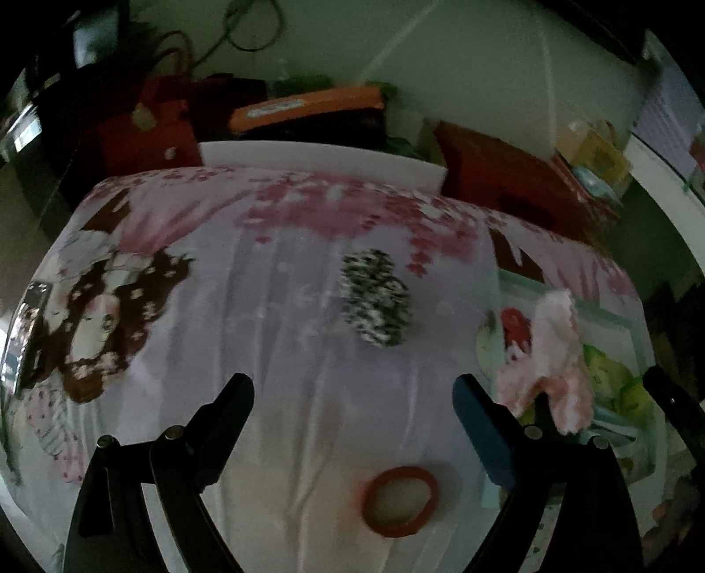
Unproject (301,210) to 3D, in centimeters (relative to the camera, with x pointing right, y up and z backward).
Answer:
(-6.1, 11.4, -31.4)

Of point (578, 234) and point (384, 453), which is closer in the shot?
point (384, 453)

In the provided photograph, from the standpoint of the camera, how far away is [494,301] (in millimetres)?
246

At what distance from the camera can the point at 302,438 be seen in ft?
0.575

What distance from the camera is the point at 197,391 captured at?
181 millimetres

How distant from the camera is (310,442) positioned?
0.174 meters

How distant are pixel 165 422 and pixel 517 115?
871 mm

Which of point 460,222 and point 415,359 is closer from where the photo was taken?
point 415,359

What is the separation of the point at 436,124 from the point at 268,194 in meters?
0.494

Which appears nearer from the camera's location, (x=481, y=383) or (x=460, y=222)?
(x=481, y=383)

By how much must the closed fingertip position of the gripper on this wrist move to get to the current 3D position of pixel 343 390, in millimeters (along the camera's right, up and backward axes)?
(-5, -32, -70)

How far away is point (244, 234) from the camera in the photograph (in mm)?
280

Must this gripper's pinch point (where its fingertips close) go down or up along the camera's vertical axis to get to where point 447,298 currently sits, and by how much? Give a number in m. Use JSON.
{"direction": "up", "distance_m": 0.040}

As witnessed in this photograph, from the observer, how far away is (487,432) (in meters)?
0.077

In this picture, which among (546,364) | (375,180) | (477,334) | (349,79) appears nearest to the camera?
(546,364)

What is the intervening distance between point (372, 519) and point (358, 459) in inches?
1.89

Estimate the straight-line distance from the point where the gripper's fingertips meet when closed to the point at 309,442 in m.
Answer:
0.084

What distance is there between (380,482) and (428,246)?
251mm

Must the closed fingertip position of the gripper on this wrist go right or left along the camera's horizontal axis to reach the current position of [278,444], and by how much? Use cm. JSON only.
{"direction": "left", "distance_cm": 5.2}

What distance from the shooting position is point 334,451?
17.3 centimetres

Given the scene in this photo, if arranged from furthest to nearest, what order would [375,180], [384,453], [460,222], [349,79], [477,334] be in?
[349,79]
[375,180]
[460,222]
[477,334]
[384,453]

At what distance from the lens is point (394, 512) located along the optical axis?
0.150m

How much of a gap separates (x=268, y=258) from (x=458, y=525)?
0.982ft

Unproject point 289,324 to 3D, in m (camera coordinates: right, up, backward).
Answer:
(-0.053, -0.018, -0.227)

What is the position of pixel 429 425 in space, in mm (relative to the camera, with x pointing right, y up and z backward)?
(61, -96, -191)

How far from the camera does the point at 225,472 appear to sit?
0.151m

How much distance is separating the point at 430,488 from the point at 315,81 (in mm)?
706
